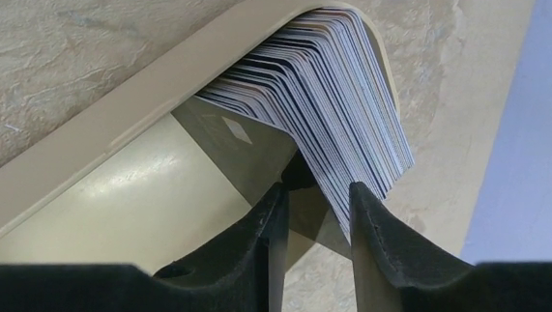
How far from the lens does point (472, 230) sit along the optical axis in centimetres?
41.0

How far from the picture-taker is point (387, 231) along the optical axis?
95 millimetres

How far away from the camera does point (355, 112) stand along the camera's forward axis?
152 mm

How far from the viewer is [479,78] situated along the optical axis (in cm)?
30.8

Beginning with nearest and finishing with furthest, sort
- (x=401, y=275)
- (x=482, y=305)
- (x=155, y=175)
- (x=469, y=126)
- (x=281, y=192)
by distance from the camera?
1. (x=482, y=305)
2. (x=401, y=275)
3. (x=281, y=192)
4. (x=155, y=175)
5. (x=469, y=126)

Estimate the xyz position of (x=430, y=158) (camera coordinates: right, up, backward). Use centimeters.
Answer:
(11.8, -0.2, -30.8)

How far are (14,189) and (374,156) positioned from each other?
12.3 cm

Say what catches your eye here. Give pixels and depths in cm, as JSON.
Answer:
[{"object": "fanned grey-silver credit cards", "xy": [332, 82], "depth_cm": 14.1}, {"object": "tan tray", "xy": [79, 156], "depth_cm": 13.2}]

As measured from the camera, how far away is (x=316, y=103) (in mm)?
139

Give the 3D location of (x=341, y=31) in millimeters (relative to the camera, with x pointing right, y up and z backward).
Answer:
(22, 42, -140)

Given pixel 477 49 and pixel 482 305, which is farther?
pixel 477 49

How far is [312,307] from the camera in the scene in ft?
0.953

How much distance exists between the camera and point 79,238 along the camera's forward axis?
176 millimetres

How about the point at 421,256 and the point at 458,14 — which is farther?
the point at 458,14

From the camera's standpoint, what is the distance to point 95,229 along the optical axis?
0.178 meters

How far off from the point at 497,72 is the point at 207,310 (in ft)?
1.111

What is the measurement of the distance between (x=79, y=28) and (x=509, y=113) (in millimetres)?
359
